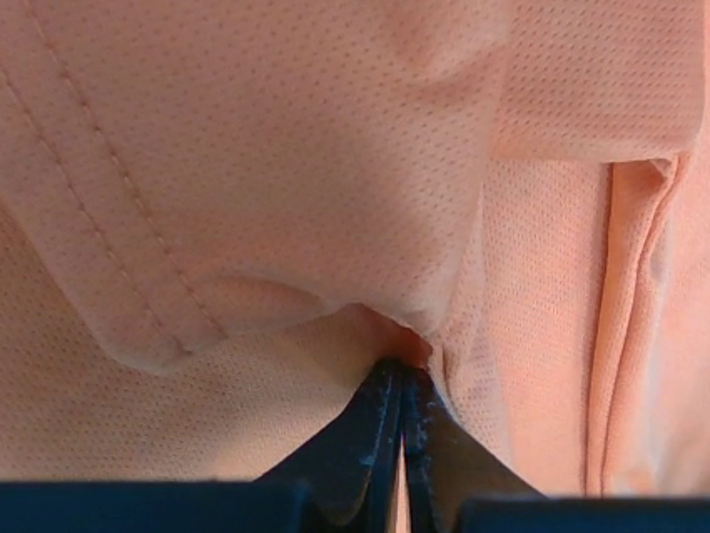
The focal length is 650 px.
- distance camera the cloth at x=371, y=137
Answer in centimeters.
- 9.2 centimeters
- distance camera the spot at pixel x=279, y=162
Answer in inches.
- 3.7 inches
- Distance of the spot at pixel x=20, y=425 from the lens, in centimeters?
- 11.1 centimeters
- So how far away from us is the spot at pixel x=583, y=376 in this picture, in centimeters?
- 16.8 centimeters
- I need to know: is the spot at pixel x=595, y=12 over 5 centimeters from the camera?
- yes
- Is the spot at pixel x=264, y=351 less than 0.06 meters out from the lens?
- no
